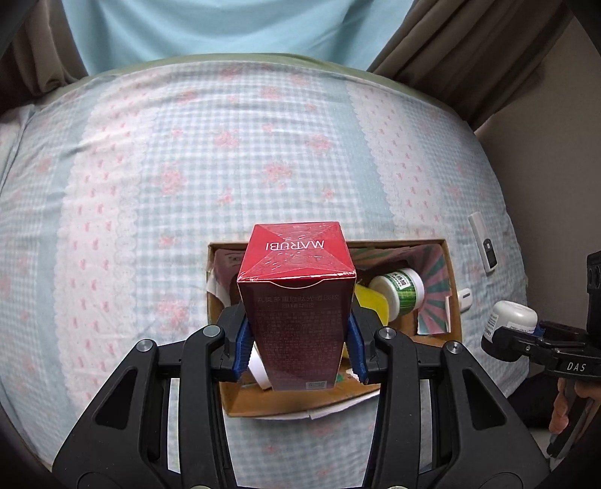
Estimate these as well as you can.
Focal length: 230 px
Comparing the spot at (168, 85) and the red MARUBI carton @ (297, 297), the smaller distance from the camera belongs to the red MARUBI carton @ (297, 297).
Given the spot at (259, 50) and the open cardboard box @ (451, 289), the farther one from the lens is the spot at (259, 50).
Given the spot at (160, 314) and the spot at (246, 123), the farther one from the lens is the spot at (246, 123).
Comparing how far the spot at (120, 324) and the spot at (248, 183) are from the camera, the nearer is the spot at (120, 324).
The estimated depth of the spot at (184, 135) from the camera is 34.6 centimeters.
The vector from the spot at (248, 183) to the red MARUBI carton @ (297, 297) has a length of 29.4 centimeters.
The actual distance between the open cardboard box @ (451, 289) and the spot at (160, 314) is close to 40.2 centimeters.
